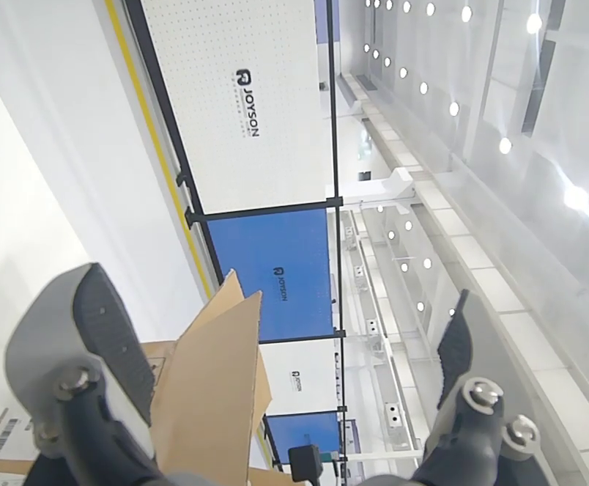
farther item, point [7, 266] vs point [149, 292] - Point [149, 292].
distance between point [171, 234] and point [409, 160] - 811 cm.
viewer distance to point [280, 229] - 275 cm.
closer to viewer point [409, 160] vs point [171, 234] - Point [171, 234].
